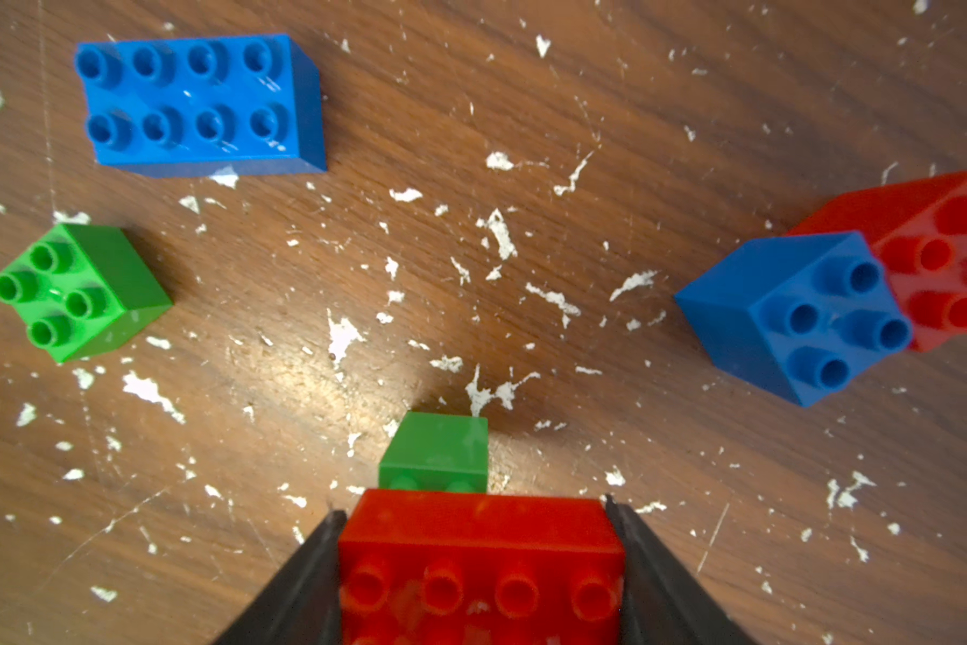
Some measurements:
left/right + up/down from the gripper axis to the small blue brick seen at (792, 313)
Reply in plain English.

Go 7.9 cm right and 5.1 cm up.

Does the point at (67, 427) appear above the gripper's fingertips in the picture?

Yes.

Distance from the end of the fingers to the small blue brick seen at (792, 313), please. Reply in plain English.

9.6 cm away.

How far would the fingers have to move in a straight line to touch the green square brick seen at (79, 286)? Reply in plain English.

Close to 14.2 cm.

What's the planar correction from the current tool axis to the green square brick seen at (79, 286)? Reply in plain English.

It's 12.6 cm left and 4.6 cm up.

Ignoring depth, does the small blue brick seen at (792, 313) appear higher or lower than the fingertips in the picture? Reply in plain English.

The small blue brick seen at (792, 313) is higher in the picture.

